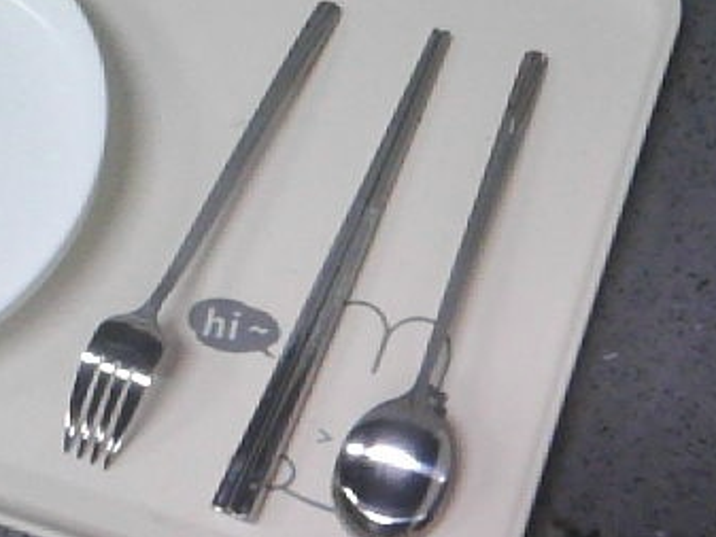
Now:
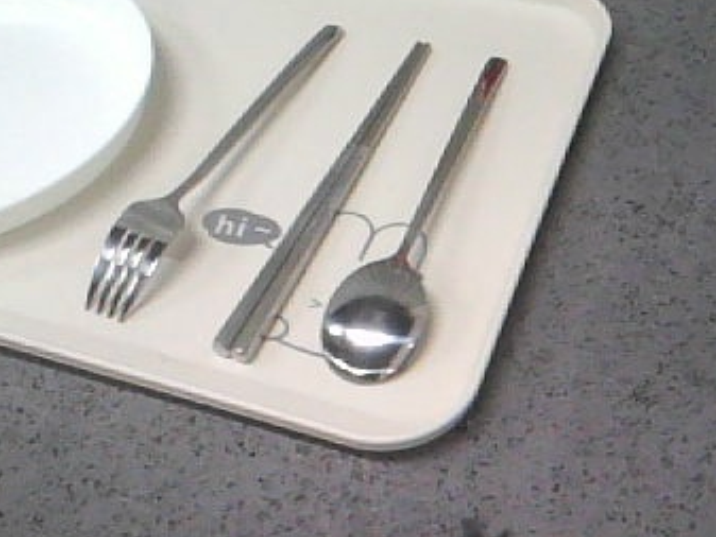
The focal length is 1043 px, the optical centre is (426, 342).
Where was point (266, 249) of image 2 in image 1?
[264, 361]
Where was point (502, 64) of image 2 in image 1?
[541, 63]
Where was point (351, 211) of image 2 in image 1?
[361, 299]
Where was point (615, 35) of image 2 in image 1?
[685, 11]
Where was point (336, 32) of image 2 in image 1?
[333, 13]
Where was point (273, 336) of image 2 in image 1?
[277, 484]
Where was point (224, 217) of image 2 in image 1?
[212, 311]
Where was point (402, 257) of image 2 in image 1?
[424, 381]
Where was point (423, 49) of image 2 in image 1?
[442, 40]
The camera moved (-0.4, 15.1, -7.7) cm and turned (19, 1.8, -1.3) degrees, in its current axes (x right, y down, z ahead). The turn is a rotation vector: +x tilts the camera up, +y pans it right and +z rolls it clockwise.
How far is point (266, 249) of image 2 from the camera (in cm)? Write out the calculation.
Same point in image 1: (264, 361)
Lens distortion: small
Without the rotation = (264, 361) rotated by (-19, -1.8, 1.3) degrees = (214, 719)
Shift in y = 719 − 249 = 470 px
Pixels from centre = 719 − 342 = 377 px
Depth = (focal length × move down − pixels from centre × move ahead) ÷ shift = (1043 × 15.1 − 377 × (-7.7)) ÷ 470 = (15749.3 − (-2902.9)) ÷ 470 = 18652.2 ÷ 470 = 39.7 cm
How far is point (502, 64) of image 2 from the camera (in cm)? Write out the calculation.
Same point in image 1: (541, 63)
Lens distortion: small
Without the rotation = (541, 63) rotated by (-19, -1.8, 1.3) degrees = (507, 418)
Shift in y = 418 − 64 = 354 px
Pixels from centre = 418 − 342 = 76 px
Depth = (focal length × move down − pixels from centre × move ahead) ÷ shift = (1043 × 15.1 − 76 × (-7.7)) ÷ 354 = (15749.3 − (-585.2)) ÷ 354 = 16334.5 ÷ 354 = 46.1 cm
